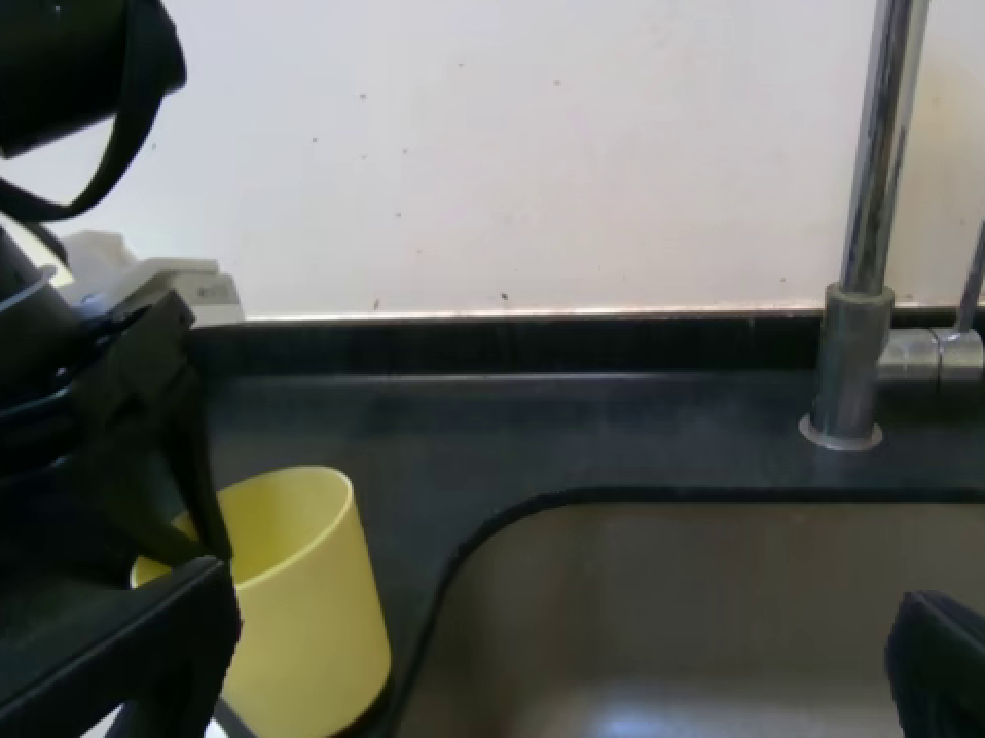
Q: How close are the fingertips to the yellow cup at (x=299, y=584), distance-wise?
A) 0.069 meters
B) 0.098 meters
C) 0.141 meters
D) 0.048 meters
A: C) 0.141 meters
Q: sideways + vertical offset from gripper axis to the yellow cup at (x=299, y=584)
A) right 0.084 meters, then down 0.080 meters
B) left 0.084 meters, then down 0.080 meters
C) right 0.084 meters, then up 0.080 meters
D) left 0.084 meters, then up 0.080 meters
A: B) left 0.084 meters, then down 0.080 meters
